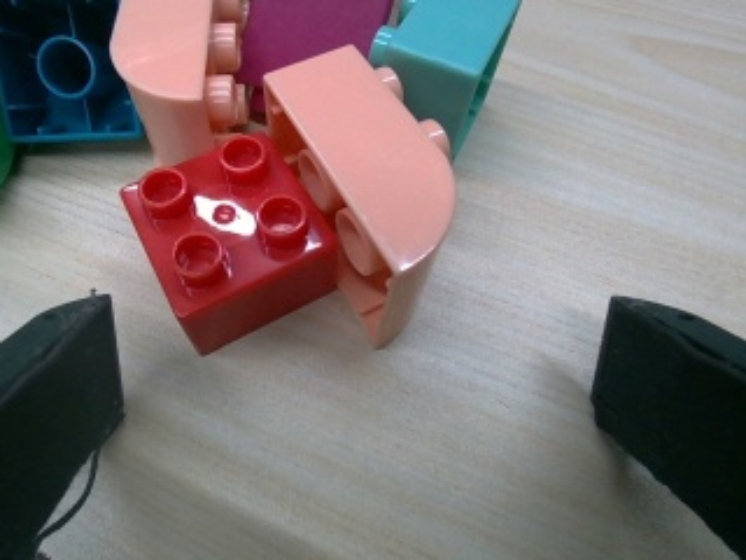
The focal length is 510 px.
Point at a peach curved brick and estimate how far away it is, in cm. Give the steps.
Pixel: (173, 38)
Edges: (127, 82), (234, 82)
Span in pixels = 234 - 127 = 107 px
Real span: about 2.0 cm
Distance from the camera = focal length * real span / span in pixels = 510 * 2.0 / 107 = 9.5 cm
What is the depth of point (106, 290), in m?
0.109
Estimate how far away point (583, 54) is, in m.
0.142
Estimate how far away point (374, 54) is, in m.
0.104
